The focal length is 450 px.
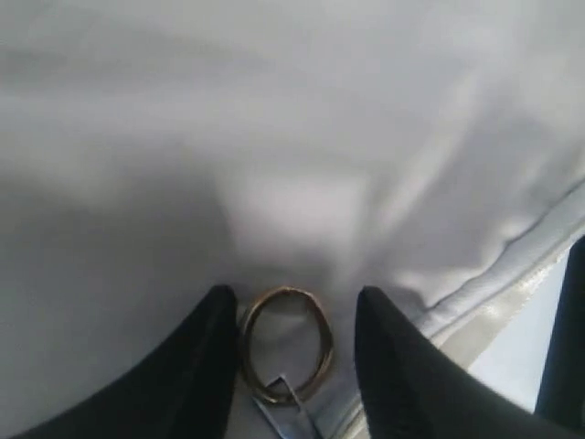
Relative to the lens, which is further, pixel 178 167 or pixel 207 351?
pixel 178 167

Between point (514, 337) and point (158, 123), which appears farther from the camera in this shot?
point (514, 337)

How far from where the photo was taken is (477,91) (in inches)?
5.66

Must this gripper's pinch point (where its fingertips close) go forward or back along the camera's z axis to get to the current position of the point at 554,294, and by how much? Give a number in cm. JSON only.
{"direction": "forward", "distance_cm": 17.4}

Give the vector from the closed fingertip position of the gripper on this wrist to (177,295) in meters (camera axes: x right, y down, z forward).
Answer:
(-0.032, -0.006, 0.003)

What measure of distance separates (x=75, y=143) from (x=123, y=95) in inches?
0.68

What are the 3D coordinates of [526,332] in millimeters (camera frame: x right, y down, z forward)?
(150, 85, 290)

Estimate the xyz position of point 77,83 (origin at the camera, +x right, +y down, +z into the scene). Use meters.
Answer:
(-0.055, -0.030, 0.116)

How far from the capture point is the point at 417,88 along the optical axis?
0.460 ft

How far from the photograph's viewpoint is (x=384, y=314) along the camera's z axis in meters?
0.099

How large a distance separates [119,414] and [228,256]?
0.062 m

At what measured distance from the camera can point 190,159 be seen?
0.121 meters

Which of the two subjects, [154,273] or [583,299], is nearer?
[154,273]

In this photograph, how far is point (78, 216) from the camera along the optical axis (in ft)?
0.379

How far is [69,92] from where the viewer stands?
4.54 inches

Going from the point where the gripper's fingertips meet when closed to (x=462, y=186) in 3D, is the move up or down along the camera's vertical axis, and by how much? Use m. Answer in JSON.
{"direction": "up", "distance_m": 0.036}

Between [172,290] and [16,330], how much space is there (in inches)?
1.49

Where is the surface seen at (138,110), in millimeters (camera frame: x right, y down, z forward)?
(-40, -23, 119)

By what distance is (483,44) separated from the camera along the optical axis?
0.474ft

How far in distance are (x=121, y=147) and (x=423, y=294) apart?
9.4 cm

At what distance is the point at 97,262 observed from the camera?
0.117 m

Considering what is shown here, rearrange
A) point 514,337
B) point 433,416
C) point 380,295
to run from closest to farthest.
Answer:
point 433,416
point 380,295
point 514,337

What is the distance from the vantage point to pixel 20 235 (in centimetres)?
11.2

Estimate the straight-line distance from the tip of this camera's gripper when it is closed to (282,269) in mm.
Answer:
14

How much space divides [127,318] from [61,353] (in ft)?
0.057

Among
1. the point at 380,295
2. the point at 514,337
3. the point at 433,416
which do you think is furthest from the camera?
the point at 514,337

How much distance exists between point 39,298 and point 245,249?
0.053 metres
